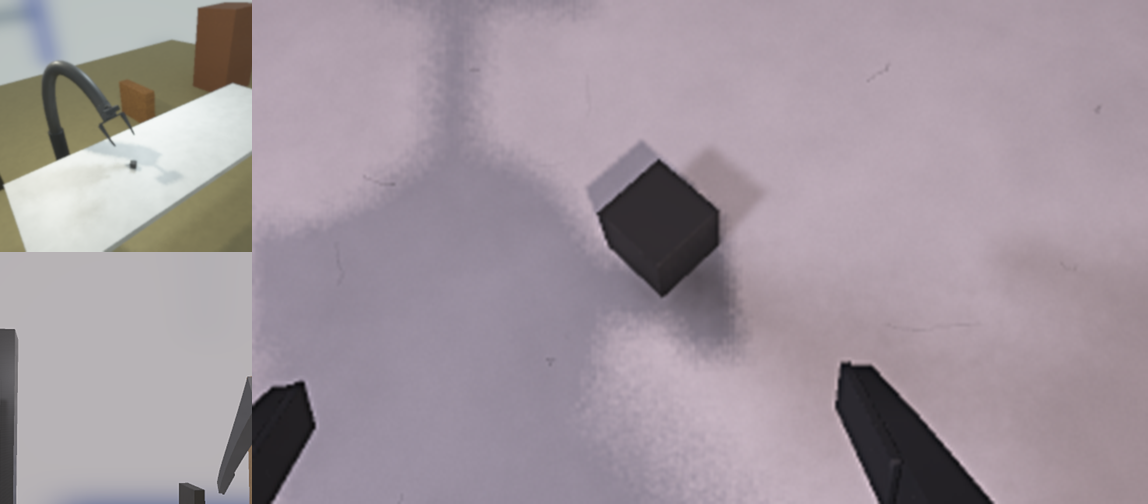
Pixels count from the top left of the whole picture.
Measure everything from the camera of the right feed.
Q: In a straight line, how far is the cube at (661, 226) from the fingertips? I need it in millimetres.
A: My estimate: 99 mm.
